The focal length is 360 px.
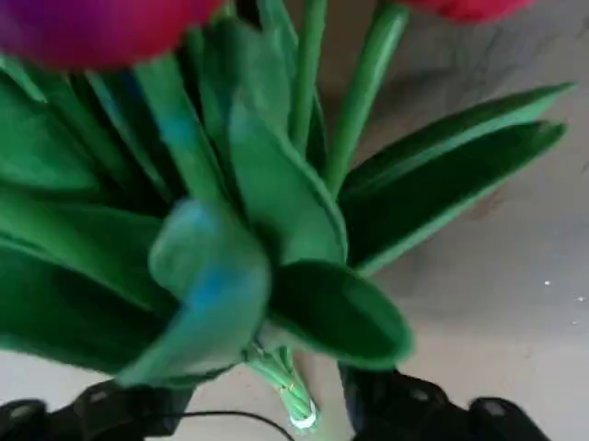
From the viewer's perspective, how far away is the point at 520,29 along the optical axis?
0.289 feet

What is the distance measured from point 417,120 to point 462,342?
0.432 ft

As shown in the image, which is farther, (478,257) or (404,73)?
(478,257)

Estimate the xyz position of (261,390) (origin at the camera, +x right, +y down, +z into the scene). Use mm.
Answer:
(-25, 119, 252)

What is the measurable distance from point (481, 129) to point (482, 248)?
7.3cm

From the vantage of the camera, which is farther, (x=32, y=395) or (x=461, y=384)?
(x=32, y=395)

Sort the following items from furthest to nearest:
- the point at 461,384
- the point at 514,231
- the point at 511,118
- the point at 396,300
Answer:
the point at 461,384 → the point at 396,300 → the point at 514,231 → the point at 511,118

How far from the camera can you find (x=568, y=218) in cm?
12.6

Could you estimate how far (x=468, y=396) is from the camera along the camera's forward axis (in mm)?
227

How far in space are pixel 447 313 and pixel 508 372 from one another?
0.240ft

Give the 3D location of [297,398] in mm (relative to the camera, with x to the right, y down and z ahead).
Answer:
(0, 104, 211)

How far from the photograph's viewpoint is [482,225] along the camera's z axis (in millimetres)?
131

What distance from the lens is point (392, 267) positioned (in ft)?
0.496

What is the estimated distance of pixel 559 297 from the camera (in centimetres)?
15.5

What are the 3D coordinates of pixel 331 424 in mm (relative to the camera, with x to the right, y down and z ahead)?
(27, 159, 280)

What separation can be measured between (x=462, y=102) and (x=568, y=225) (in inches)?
2.64

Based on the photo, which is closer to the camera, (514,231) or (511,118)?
(511,118)

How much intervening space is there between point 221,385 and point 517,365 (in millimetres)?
189

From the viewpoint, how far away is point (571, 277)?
0.145 meters

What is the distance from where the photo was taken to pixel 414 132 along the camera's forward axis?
4.01 inches

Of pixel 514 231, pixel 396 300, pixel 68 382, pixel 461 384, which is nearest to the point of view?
pixel 514 231

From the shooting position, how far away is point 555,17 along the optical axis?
0.086 m

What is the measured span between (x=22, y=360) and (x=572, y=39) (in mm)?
346
